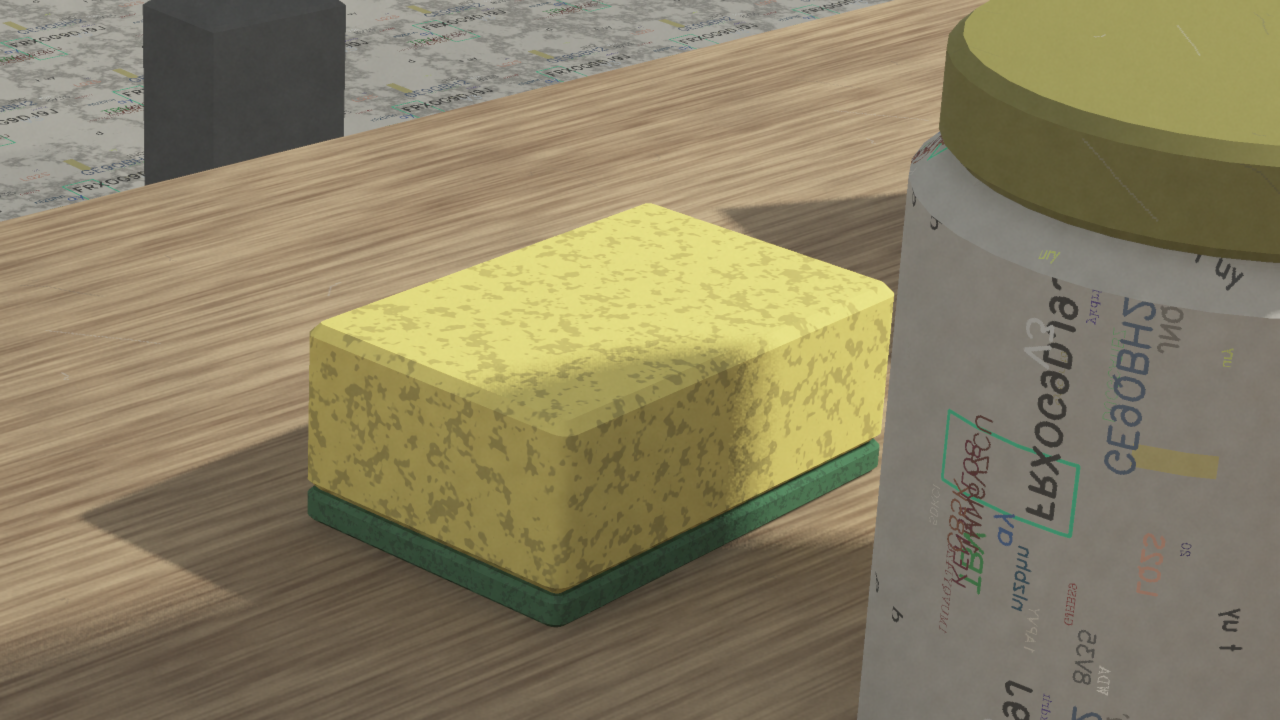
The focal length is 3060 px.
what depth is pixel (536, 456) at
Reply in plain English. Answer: Pixel (536, 456) has a depth from the camera of 51.3 cm.
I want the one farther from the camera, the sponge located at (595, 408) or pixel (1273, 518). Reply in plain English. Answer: As for the sponge located at (595, 408) and pixel (1273, 518), the farther away is the sponge located at (595, 408).
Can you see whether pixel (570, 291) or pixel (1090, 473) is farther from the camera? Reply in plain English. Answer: Checking pixel (570, 291) against pixel (1090, 473), the farther from the camera turns out to be pixel (570, 291).
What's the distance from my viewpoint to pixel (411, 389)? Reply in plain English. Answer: From where the picture was taken, pixel (411, 389) is about 52.9 cm away.
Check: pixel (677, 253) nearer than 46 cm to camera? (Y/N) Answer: N
